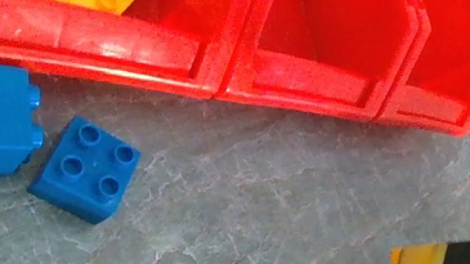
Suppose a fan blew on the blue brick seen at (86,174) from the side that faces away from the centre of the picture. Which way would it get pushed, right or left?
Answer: Right.
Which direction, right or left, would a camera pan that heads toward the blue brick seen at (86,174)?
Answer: Left.
